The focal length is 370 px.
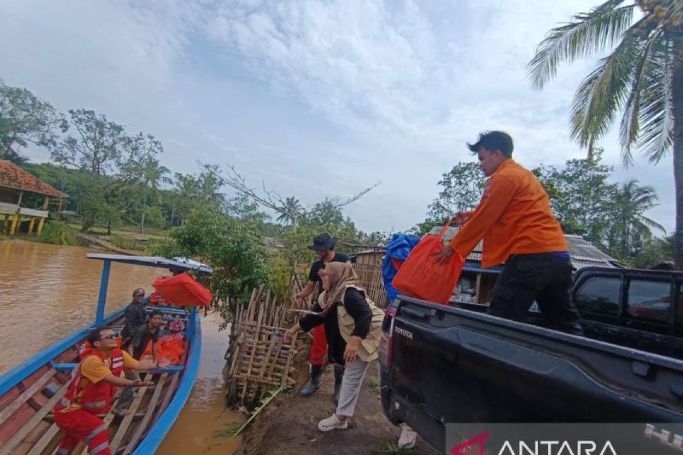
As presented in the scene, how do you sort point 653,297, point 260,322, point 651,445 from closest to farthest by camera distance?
point 651,445 → point 653,297 → point 260,322

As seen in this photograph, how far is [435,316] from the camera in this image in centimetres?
203

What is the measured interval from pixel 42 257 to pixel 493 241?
2589 cm

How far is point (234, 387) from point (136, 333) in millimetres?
1827

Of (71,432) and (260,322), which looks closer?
(71,432)

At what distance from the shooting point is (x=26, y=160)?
35469 mm

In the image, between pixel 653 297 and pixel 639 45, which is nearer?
pixel 653 297

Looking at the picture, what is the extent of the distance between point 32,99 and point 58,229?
45.7 feet

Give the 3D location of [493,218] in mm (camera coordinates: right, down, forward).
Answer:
(925, -57, 2260)

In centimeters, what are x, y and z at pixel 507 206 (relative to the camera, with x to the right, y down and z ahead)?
(102, -13, 228)

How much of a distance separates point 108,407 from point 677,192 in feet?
32.1

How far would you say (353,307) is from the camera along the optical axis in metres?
3.15

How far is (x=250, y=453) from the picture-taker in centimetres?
382

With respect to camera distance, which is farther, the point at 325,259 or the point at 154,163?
the point at 154,163

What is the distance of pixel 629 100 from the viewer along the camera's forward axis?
8.13m

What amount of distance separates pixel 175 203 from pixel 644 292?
45756 millimetres

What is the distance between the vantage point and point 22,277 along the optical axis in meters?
15.4

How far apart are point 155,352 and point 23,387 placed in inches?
79.0

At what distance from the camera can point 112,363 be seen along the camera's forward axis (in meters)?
3.67

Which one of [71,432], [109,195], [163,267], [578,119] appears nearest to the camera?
[71,432]

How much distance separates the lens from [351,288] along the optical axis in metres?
3.24

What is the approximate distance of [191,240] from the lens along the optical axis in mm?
7430

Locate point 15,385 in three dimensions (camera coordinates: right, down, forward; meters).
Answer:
(-3.37, 1.64, 3.83)
